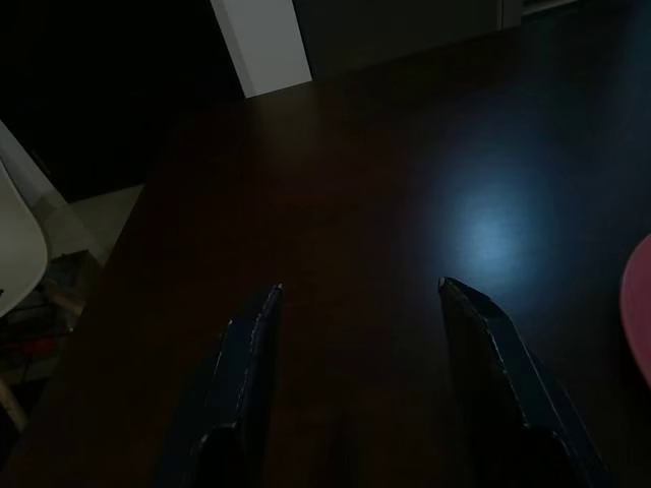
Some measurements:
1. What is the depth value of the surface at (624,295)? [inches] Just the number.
7.2
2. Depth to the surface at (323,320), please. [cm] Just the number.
23.2
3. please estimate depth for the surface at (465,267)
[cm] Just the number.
23.5
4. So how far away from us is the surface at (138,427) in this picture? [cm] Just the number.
21.0
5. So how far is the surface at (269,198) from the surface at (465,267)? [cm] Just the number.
17.6
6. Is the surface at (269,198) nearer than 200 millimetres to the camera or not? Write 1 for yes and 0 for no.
0
